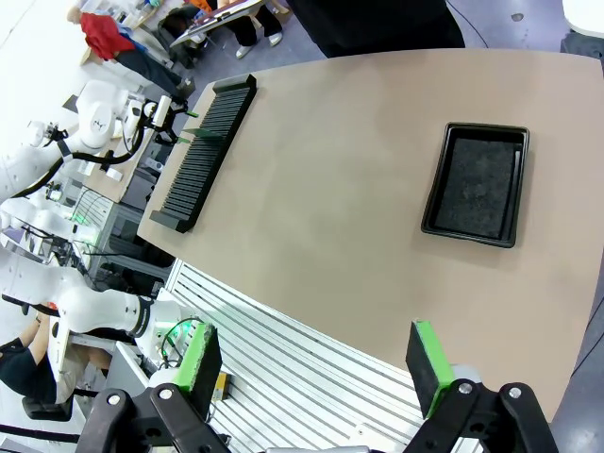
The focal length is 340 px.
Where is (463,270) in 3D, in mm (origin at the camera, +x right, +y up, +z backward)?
(228, -54, -447)

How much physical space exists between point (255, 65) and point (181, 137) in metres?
2.070

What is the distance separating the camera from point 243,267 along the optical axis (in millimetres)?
704

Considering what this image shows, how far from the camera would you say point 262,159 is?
2.581ft

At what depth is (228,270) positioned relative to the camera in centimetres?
72.8

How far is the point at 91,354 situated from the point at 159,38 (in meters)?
3.190

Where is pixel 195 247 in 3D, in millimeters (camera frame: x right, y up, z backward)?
(-273, -37, -825)

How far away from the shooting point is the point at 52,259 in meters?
2.203

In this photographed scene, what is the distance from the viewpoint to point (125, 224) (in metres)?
2.156

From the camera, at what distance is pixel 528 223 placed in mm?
409

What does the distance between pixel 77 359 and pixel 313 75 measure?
2.402 meters

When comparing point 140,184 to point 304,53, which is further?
point 140,184

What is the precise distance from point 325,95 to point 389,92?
165 millimetres

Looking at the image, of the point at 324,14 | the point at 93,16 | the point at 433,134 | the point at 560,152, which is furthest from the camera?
the point at 93,16

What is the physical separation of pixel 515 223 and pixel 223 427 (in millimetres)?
820

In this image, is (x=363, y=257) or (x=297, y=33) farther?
(x=297, y=33)

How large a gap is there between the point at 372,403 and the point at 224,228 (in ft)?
1.657

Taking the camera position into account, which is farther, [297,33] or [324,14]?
[297,33]

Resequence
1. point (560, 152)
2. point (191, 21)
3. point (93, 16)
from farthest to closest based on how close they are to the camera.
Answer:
point (191, 21) > point (93, 16) > point (560, 152)

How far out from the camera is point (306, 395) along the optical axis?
68.3 cm

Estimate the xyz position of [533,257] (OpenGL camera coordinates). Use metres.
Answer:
(0.316, -0.033, -0.392)

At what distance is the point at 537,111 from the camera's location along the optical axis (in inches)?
17.23

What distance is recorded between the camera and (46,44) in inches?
128.88
